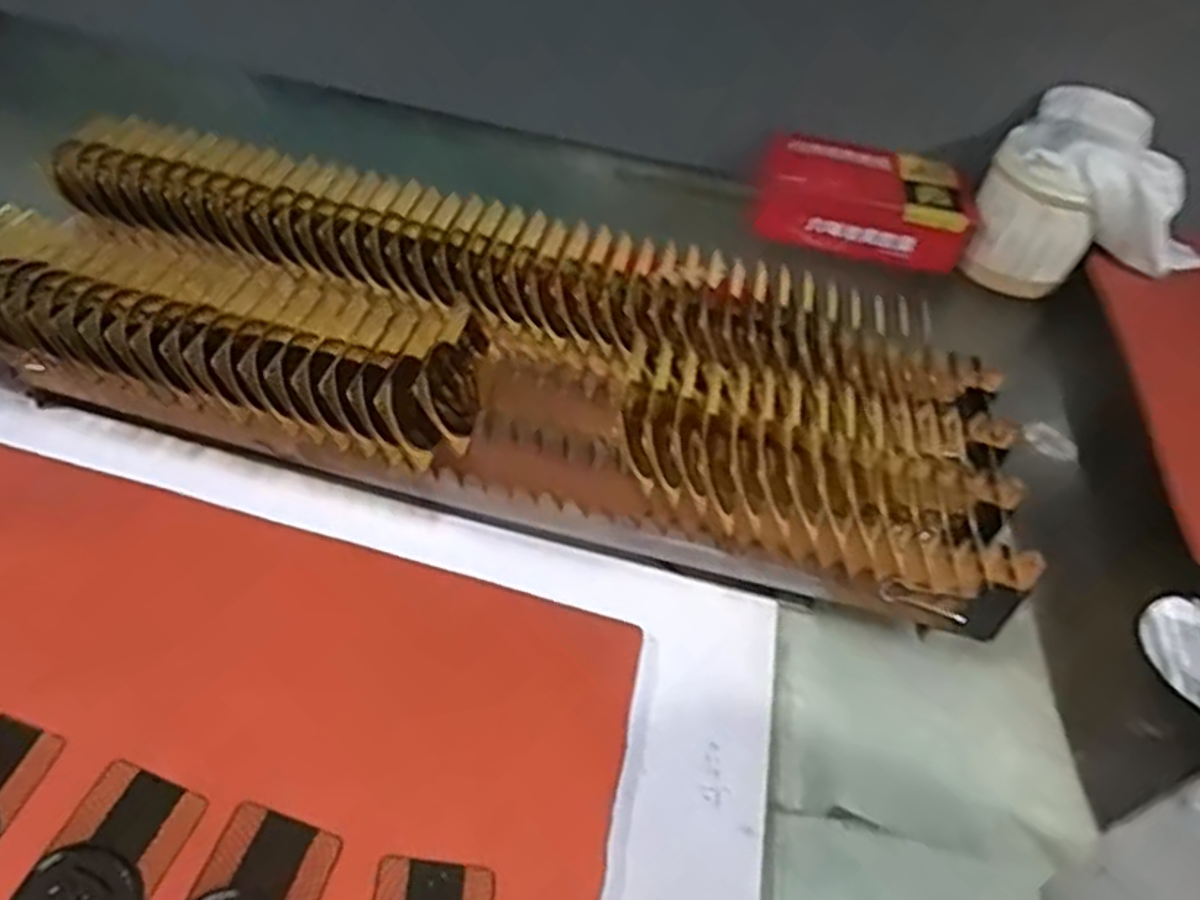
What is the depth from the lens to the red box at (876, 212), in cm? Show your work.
Edges: (756, 184), (974, 222)
Real size across the view ≈ 19.4 cm
Size in pixels = √((974 − 756)² + (222 − 184)²) = 221 px
Focal length ≈ 930 px
Distance = focal length × real size ÷ size in pixels = 930 × 19.4 ÷ 221 = 81.6 cm
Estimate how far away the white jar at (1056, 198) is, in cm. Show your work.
Edges: (1107, 92), (989, 290)
Real size across the view ≈ 19.1 cm
Size in pixels = √((1107 − 989)² + (290 − 92)²) = 230 px
Distance = focal length × real size ÷ size in pixels = 930 × 19.1 ÷ 230 = 77.2 cm
